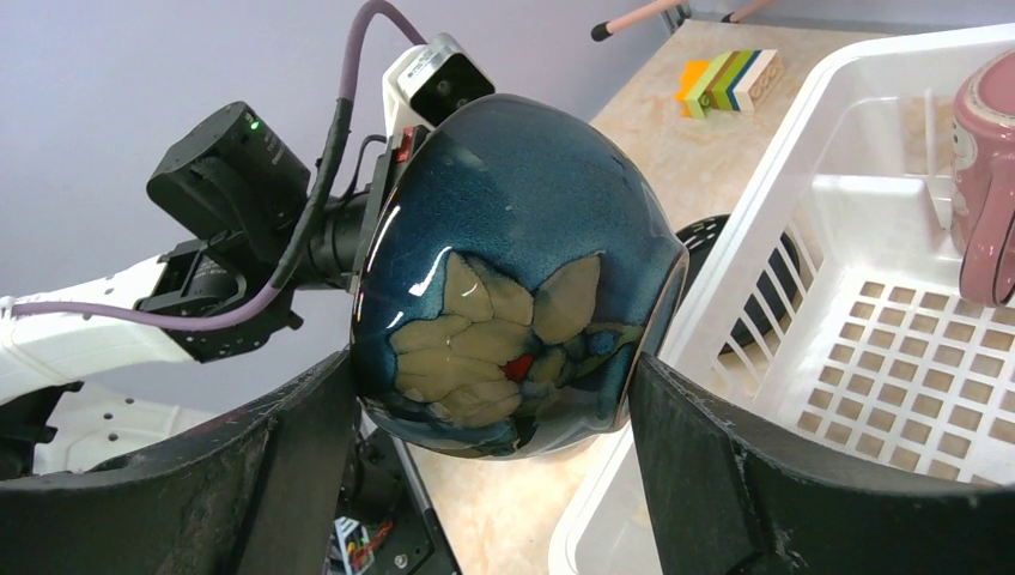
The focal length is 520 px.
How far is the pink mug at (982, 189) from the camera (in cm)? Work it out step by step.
True span ≈ 13.6 cm
Edge pixels: (982, 67), (982, 304)
Apparent span = 304 - 67 = 237 px
Depth = focal length * true span / apparent span = 520 * 13.6 / 237 = 29.8 cm
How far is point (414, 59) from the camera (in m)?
0.286
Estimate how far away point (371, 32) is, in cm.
65.7
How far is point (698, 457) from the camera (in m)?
0.094
